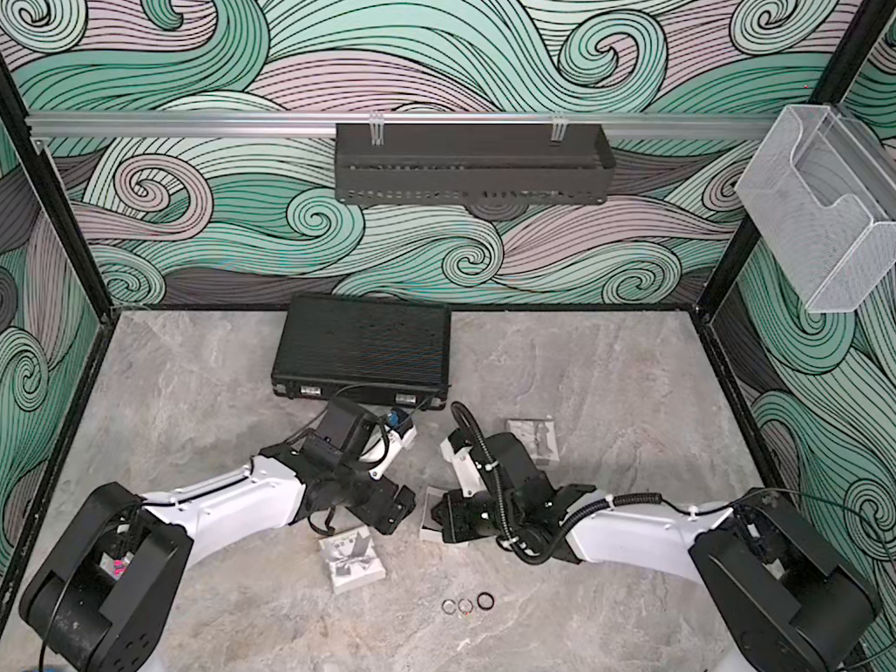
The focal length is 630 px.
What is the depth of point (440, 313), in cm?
116.0
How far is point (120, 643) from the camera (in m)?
0.450
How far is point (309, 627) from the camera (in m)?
0.851
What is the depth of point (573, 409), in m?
1.086
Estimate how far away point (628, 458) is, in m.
1.021
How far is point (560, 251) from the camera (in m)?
1.194
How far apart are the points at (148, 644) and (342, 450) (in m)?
0.304
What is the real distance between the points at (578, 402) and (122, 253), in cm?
87.5
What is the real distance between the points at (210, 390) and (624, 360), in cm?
75.1
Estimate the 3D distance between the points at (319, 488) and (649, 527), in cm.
32.1
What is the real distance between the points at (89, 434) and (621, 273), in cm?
101.3
